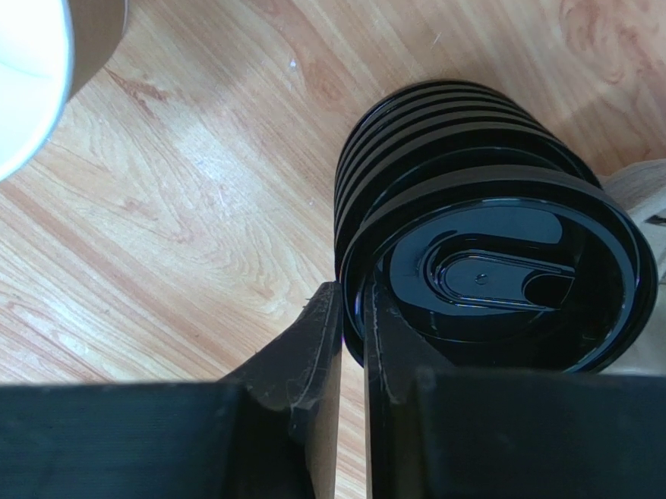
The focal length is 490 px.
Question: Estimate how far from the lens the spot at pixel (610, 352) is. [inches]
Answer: The spot at pixel (610, 352) sits about 5.8 in away.

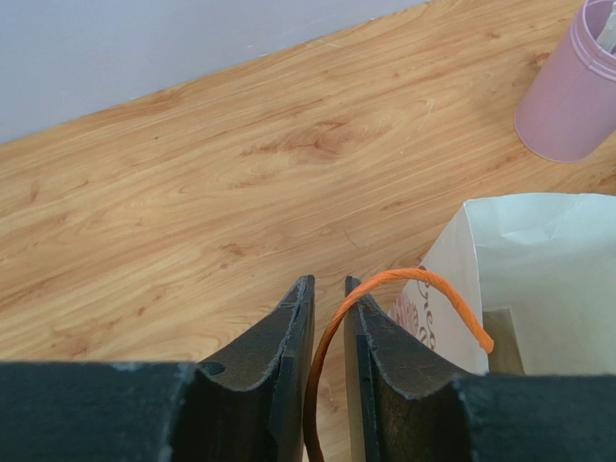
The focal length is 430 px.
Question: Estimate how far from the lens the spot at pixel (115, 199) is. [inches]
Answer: The spot at pixel (115, 199) sits about 19.9 in away.

